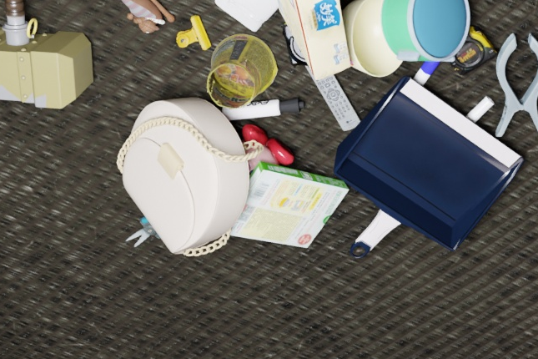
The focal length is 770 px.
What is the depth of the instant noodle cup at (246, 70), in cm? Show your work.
Opposite edges: (239, 33), (239, 107)
Real size ≈ 10.7 cm
Size in the image = 107 - 33 = 74 px
Depth = focal length · real size / size in the image = 770 · 10.7 / 74 = 111.3 cm
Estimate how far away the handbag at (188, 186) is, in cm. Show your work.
Opposite edges: (189, 97), (189, 256)
Real size ≈ 23.6 cm
Size in the image = 256 - 97 = 159 px
Depth = focal length · real size / size in the image = 770 · 23.6 / 159 = 114.3 cm
